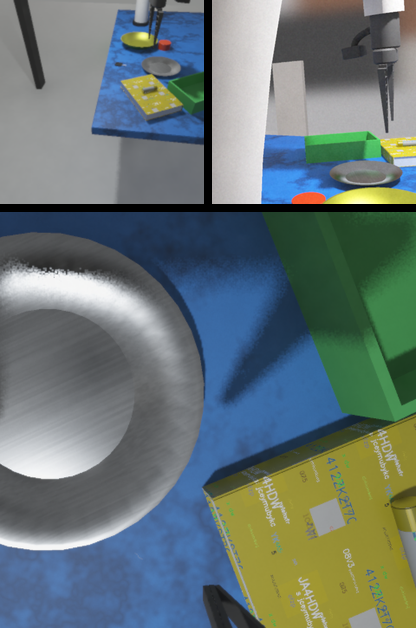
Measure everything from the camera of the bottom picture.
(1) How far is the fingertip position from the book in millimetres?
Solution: 159 mm
